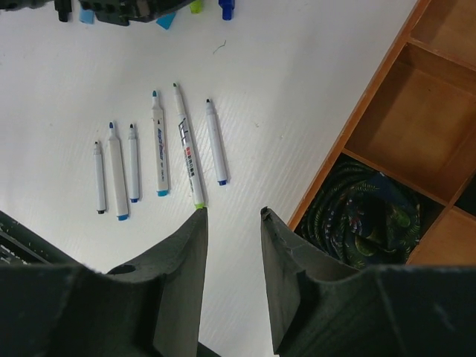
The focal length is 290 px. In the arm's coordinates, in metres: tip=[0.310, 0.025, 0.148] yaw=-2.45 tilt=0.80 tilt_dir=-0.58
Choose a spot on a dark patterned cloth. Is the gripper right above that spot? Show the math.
Dark patterned cloth: at (364, 216)
Going straight down, the gripper lands at: (276, 178)
Error right in the picture ~ 0.072 m
Error up in the picture ~ -0.015 m
Picture right, in the arm's axes = (cos(yaw), sin(yaw)) = (cos(-2.45), sin(-2.45)) = (-0.770, -0.638)
Picture up, in the arm's axes = (-sin(yaw), cos(yaw)) = (0.638, -0.770)
Move = error right * picture right + error up * picture up = 0.072 * (-0.770, -0.638) + (-0.015) * (0.638, -0.770) = (-0.065, -0.034) m
Target = tip + move = (0.310, 0.025) + (-0.065, -0.034) = (0.245, -0.009) m
Length of the move = sqrt((-0.065)**2 + (-0.034)**2) = 0.073 m
Lined up (within 0.02 m)? 0.073 >= 0.02, so no
